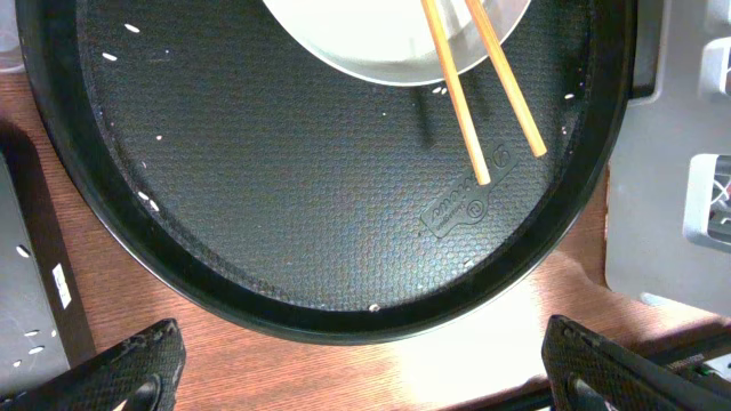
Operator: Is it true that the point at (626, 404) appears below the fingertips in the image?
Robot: yes
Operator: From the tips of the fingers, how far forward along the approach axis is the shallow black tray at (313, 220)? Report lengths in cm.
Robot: 14cm
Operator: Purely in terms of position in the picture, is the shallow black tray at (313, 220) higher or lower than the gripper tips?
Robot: higher
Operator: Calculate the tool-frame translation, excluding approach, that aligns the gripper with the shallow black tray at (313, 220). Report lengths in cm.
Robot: 3cm to the left and 4cm down
